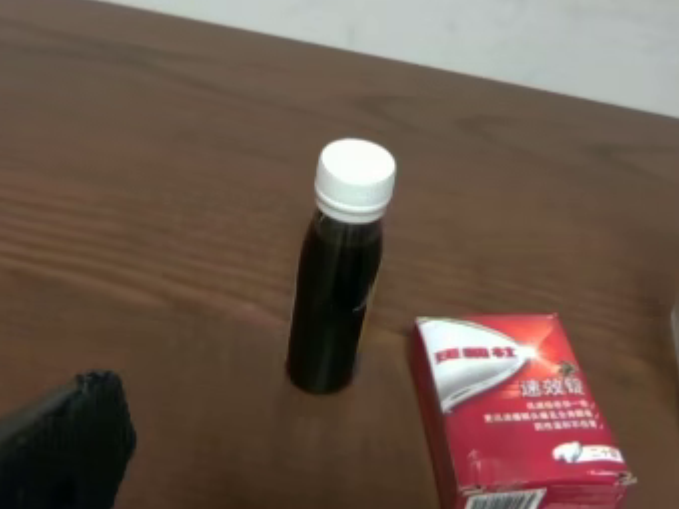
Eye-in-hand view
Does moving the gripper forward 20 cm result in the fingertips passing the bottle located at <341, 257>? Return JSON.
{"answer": true}
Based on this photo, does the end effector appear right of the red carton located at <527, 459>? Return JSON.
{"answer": false}
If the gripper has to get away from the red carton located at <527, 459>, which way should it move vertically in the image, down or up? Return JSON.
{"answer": "up"}
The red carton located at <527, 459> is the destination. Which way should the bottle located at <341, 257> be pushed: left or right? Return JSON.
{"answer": "right"}
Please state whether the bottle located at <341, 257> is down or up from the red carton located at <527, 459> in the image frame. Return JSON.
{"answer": "up"}
